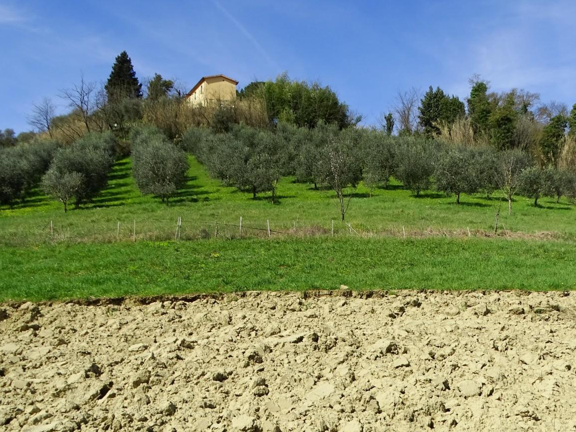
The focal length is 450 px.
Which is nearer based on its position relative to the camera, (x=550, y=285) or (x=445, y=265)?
(x=550, y=285)

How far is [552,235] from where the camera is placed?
24.3 metres

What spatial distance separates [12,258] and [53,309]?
7.14 m

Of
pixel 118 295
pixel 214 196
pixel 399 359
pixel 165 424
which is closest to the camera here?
pixel 165 424

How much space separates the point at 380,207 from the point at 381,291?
77.9 ft

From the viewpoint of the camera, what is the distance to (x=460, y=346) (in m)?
8.22

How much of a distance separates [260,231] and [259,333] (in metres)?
12.3

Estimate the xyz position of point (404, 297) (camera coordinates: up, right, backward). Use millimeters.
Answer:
(-2135, 3062, -11802)

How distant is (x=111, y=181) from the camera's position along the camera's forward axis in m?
53.7

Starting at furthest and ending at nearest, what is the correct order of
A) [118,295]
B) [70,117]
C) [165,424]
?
[70,117] > [118,295] > [165,424]

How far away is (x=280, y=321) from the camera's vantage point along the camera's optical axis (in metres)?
9.90

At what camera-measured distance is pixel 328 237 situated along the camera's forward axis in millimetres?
20226

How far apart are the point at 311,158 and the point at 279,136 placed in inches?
566

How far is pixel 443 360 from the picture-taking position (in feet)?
25.4

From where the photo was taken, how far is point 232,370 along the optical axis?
7613mm

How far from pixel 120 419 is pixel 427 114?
76.4 metres

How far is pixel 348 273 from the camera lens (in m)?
14.1

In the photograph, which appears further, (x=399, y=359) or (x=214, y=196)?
(x=214, y=196)

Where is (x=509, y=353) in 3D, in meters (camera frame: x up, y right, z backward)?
(-2.43, 3.92, -7.93)

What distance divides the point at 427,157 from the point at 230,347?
4282 centimetres

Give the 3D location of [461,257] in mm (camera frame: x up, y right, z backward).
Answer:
(-1532, 6371, -16365)

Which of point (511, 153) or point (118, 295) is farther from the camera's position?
point (511, 153)

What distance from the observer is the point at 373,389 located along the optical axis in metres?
6.91
